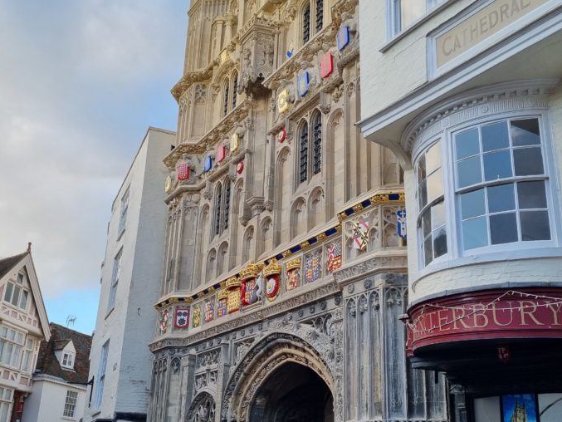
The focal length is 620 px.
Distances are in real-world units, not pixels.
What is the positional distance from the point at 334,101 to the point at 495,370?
8774 mm

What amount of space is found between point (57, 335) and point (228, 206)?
26.4 meters

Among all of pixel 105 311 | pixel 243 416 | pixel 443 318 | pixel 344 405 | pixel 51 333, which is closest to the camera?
pixel 443 318

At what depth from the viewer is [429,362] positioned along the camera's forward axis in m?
9.02

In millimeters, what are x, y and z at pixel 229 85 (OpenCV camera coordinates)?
(-1804, -4419, 22379)

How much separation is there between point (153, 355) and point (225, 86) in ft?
32.0

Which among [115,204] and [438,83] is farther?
[115,204]

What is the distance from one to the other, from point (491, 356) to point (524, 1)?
482 centimetres

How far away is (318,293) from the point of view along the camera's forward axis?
13.8 meters

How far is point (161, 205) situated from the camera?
25.3m

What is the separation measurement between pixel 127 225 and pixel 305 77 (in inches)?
489

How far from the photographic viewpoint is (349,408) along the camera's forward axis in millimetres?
11776

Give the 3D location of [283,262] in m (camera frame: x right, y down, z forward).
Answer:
(0.07, 1.33, 15.80)

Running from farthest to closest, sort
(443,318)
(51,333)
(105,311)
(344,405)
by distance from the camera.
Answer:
(51,333), (105,311), (344,405), (443,318)

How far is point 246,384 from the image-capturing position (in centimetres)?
1606

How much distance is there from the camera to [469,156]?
895 centimetres

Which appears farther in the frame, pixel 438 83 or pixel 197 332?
pixel 197 332

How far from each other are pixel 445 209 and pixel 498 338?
2.15 m

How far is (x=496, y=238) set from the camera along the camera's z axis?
832 centimetres

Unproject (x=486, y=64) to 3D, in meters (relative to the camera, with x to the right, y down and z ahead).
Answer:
(2.84, -2.01, 8.61)

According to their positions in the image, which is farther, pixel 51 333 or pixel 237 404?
pixel 51 333

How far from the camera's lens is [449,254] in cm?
866

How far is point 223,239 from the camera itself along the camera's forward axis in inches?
771
